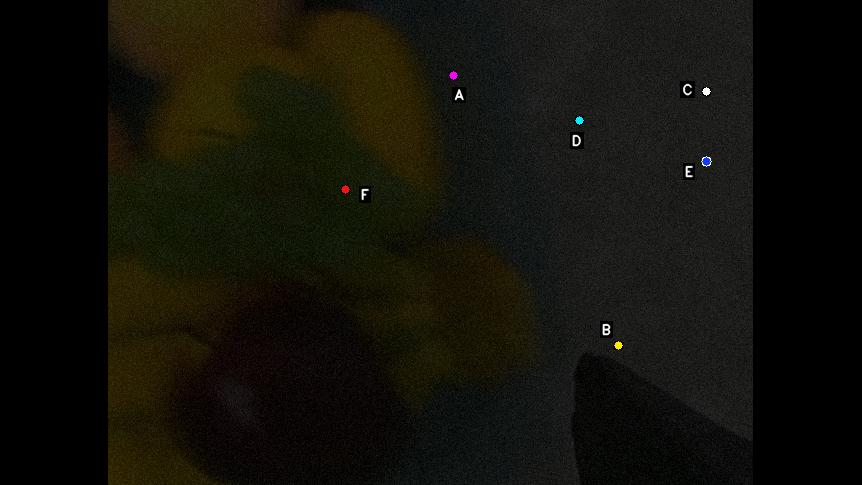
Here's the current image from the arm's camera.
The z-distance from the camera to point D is 49 cm.
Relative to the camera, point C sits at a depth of 50 cm.
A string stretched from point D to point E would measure 7 cm.
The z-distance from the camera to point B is 45 cm.
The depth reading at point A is 48 cm.
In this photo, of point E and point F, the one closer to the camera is point F.
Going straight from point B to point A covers 16 cm.
